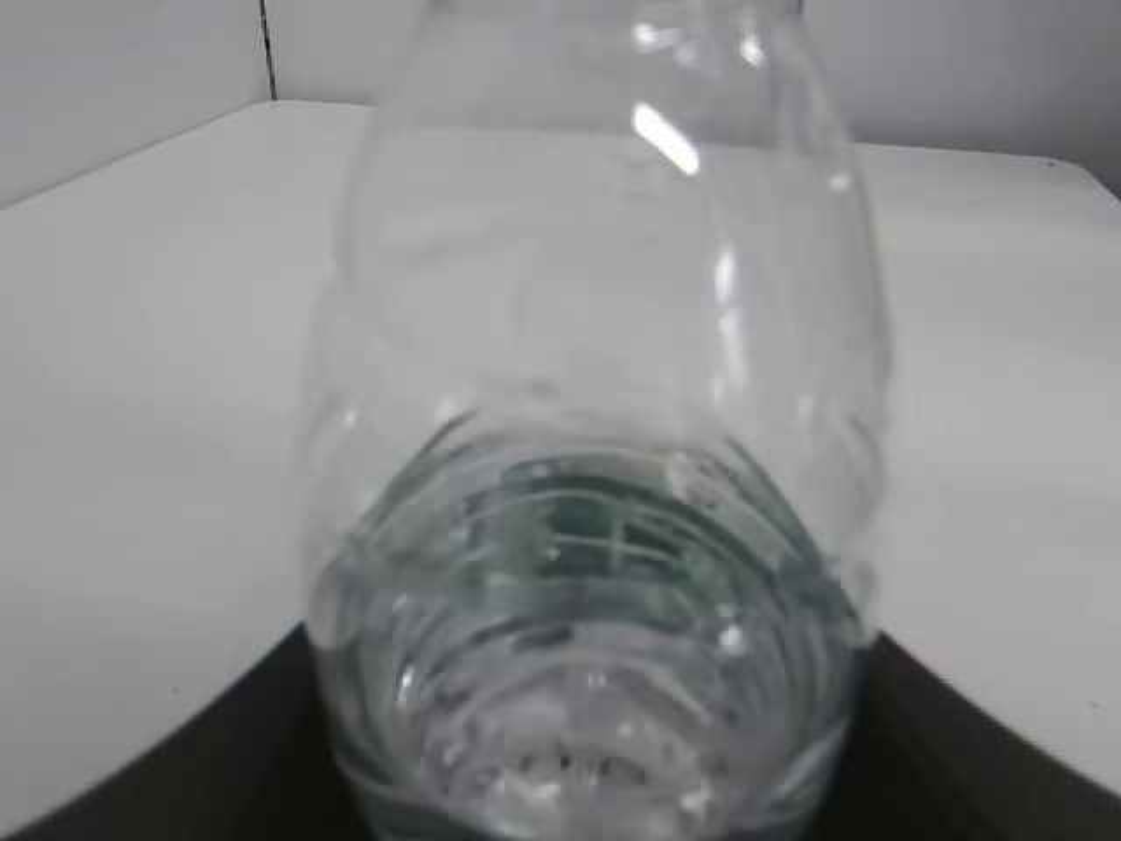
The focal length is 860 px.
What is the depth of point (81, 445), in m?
0.28
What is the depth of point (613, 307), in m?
0.36
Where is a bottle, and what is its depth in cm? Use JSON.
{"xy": [601, 360], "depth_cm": 33.2}
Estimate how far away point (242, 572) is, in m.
0.23
